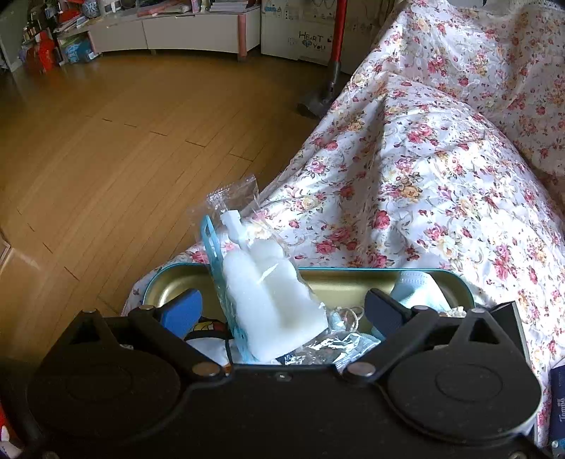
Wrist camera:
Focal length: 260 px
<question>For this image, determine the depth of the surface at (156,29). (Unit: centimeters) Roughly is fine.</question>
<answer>around 106 cm</answer>
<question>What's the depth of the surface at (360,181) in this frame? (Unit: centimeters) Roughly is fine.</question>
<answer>around 37 cm</answer>
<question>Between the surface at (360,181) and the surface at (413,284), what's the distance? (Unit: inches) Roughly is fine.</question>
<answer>around 8 in</answer>
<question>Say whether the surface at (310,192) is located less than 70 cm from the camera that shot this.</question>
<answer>yep</answer>
